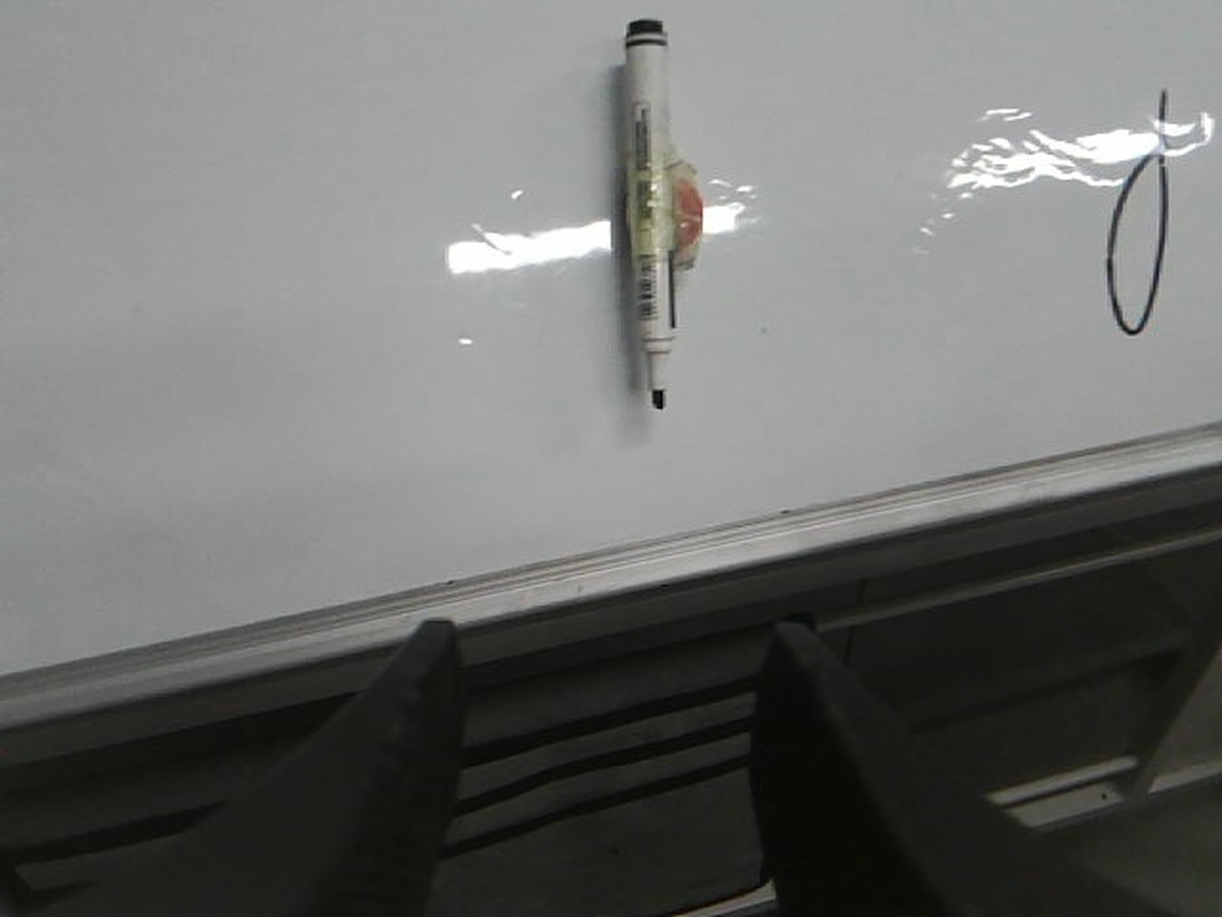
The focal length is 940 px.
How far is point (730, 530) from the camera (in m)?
0.380
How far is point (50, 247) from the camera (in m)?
0.316
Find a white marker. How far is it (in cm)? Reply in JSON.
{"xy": [652, 205], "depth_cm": 33.2}
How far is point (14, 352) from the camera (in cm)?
31.7
